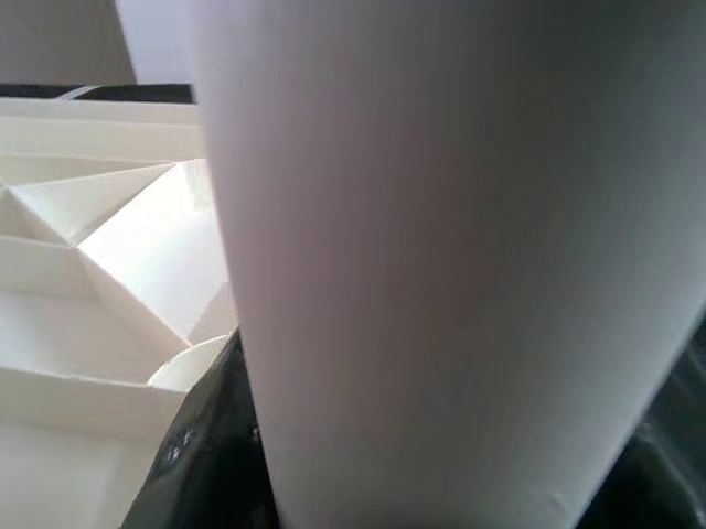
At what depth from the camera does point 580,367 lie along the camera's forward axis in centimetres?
5.3

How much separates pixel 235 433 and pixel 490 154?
1.89 inches

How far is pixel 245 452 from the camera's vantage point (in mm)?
61

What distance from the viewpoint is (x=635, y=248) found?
0.047 meters

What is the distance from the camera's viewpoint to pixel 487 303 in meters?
0.048

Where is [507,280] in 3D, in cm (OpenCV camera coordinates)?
(1.6, 0.2, 4.7)

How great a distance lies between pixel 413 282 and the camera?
48mm

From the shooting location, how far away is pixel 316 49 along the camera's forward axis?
0.042m

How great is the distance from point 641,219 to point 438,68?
2.6 cm

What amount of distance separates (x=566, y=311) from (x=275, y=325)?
3.6 centimetres

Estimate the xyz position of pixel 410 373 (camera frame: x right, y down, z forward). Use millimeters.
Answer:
(7, 14, 54)

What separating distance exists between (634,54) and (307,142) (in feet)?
0.101

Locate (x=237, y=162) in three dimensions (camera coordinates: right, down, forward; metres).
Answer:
(-0.014, -0.012, 0.053)

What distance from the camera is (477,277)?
0.047 metres

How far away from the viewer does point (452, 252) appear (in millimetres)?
46

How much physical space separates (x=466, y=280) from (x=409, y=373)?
0.56 inches

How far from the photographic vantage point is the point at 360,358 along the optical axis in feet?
0.179

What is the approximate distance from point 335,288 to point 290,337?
1.2 cm
